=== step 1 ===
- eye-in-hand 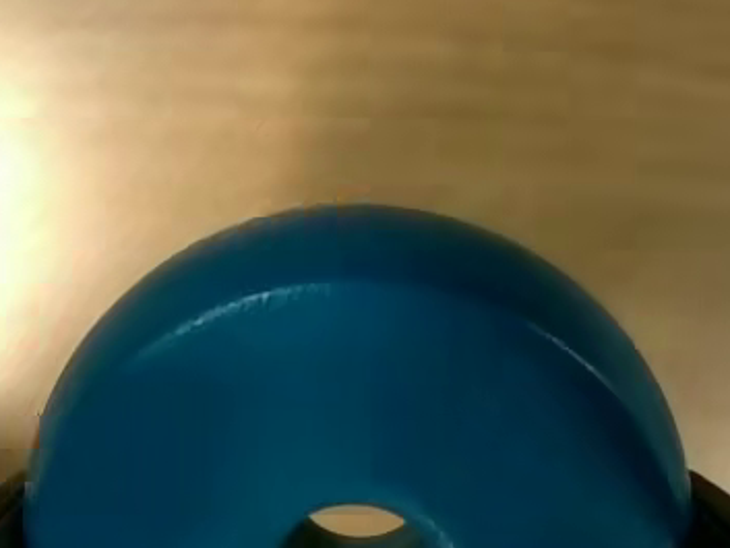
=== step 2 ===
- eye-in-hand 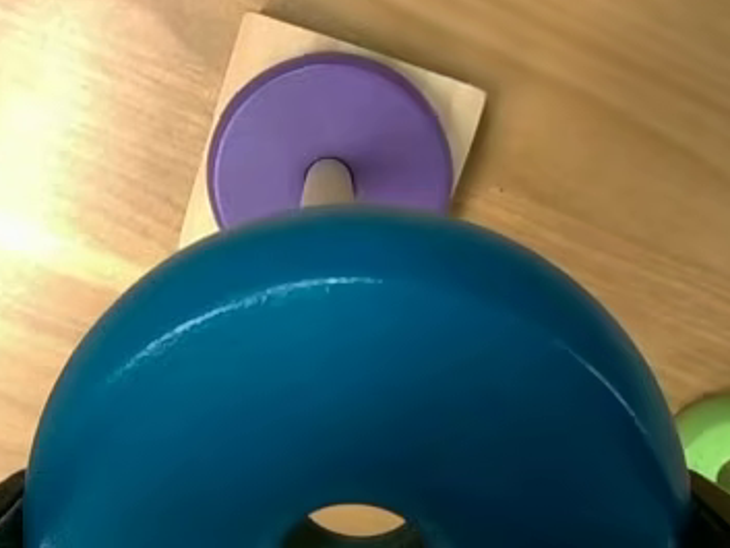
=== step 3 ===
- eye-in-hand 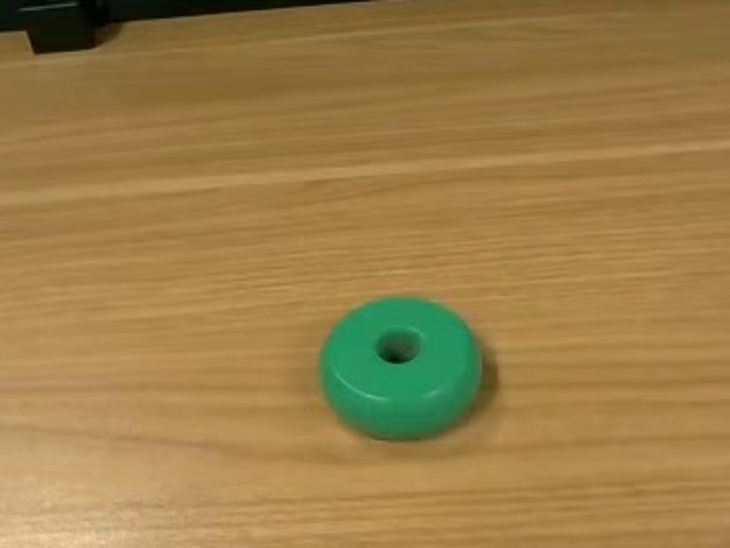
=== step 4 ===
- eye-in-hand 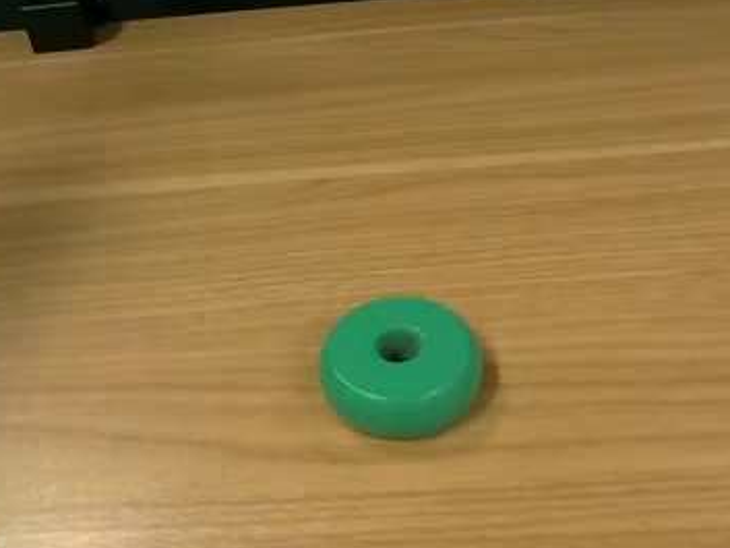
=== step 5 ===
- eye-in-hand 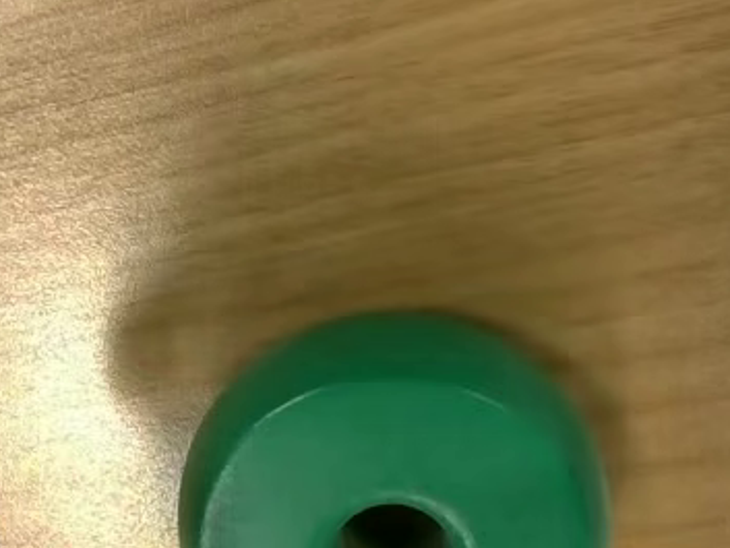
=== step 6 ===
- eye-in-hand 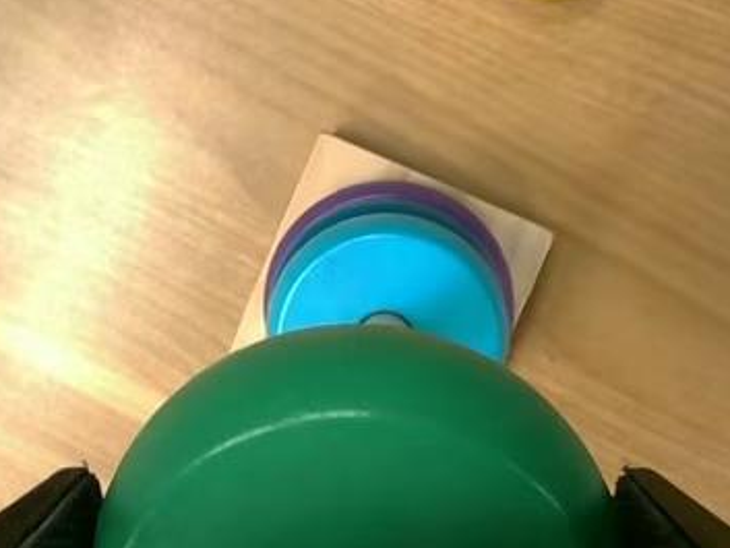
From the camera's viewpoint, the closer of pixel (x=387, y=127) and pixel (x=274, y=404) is pixel (x=274, y=404).
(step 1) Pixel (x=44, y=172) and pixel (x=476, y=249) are 0.096 m apart.
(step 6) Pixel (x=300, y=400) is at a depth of 0.079 m.
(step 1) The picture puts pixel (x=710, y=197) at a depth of 0.148 m.
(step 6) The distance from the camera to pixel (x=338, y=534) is 0.080 m.
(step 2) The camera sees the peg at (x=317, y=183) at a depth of 0.228 m.
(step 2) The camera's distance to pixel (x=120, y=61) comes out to 0.273 m.
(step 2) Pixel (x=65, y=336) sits 0.301 m from the camera.
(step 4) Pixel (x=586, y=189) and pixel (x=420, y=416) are 0.168 m apart.
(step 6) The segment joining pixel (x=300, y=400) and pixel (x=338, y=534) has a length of 0.014 m.
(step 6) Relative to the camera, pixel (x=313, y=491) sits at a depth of 0.079 m.
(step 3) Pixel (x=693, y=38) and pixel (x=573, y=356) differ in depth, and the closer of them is pixel (x=573, y=356).
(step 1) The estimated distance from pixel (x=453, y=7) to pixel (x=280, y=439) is 0.089 m.
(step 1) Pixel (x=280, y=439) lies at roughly 0.071 m from the camera.
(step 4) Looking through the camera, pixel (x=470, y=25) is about 0.542 m away.
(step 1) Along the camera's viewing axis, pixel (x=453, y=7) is 0.134 m out.
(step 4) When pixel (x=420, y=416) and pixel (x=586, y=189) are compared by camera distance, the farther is pixel (x=586, y=189).
